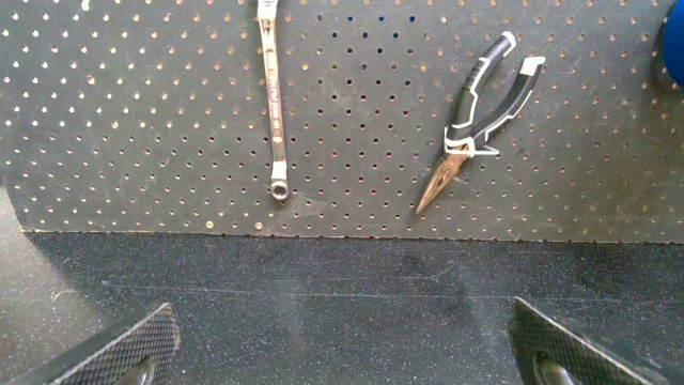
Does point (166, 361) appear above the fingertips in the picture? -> No.
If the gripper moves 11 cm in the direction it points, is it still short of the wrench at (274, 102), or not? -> Yes.
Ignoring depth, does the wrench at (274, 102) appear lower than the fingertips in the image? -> No.
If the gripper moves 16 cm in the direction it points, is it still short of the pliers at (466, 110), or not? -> Yes.
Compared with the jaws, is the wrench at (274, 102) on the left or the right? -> Left.
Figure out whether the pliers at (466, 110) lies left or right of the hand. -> Right.
